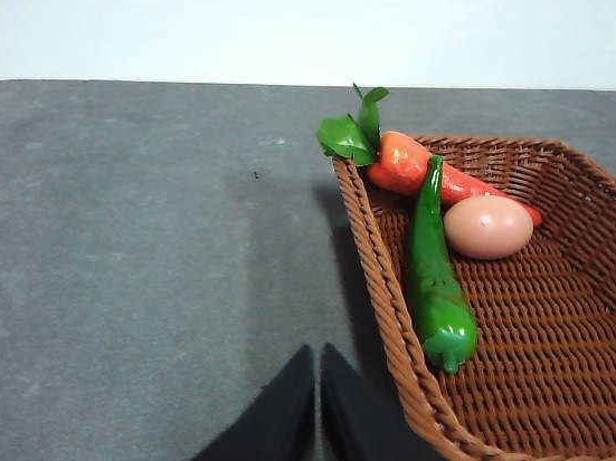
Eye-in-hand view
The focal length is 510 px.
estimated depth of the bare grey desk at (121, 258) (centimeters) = 36.3
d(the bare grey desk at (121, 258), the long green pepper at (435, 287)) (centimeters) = 22.0
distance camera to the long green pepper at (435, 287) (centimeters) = 27.8
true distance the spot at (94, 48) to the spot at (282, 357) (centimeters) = 56.8
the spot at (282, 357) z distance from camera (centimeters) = 28.9
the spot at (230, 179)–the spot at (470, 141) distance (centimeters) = 21.5
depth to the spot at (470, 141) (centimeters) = 41.2
